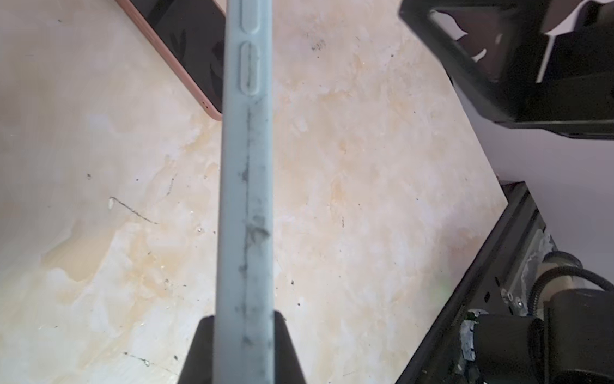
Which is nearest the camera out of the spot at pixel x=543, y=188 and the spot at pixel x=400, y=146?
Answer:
The spot at pixel x=400, y=146 is in front.
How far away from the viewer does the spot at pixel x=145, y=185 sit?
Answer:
Close to 9 inches.
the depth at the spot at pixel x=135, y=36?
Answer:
I'd say 10 inches.
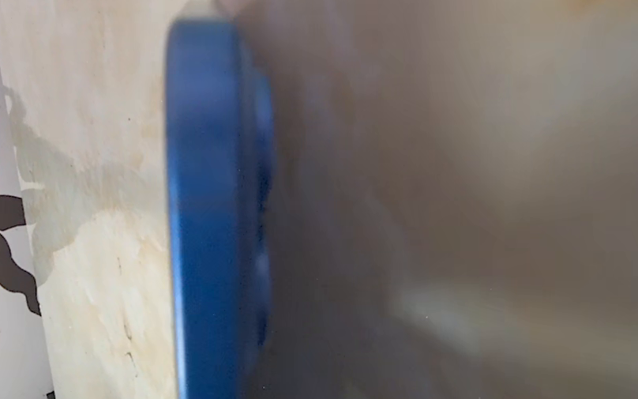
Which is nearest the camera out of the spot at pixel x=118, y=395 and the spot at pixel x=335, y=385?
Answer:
The spot at pixel x=335, y=385 is in front.
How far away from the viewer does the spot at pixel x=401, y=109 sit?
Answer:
Close to 3 inches.
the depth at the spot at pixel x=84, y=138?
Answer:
I'd say 9 inches.
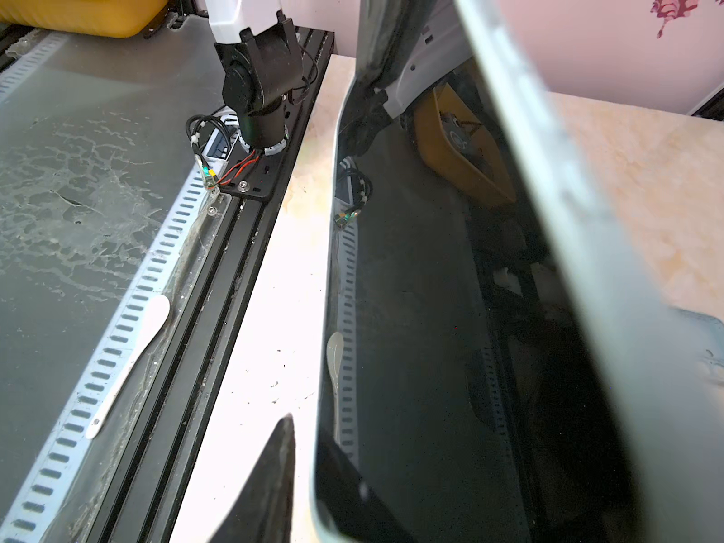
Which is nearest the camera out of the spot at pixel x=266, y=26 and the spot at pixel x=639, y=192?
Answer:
The spot at pixel x=266, y=26 is in front.
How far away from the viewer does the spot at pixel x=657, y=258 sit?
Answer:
Close to 17 inches.
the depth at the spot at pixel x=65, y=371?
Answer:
I'd say 11 inches.
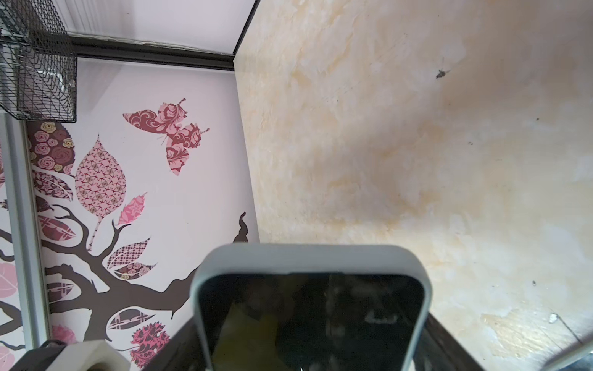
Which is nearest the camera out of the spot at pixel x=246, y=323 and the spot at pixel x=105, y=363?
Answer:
The spot at pixel x=246, y=323 is in front.
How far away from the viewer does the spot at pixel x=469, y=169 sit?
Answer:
Close to 8 inches.
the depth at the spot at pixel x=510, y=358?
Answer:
I'd say 7 inches.
